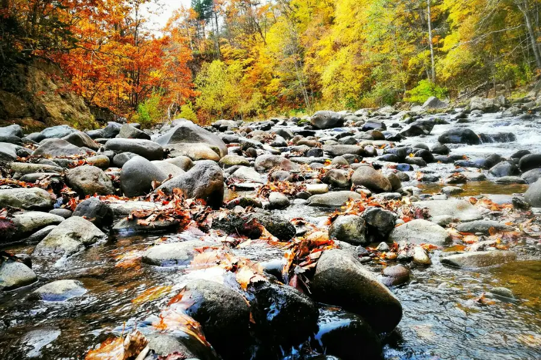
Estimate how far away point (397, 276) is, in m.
2.67
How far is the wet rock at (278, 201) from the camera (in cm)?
519.5
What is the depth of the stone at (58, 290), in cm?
206.4
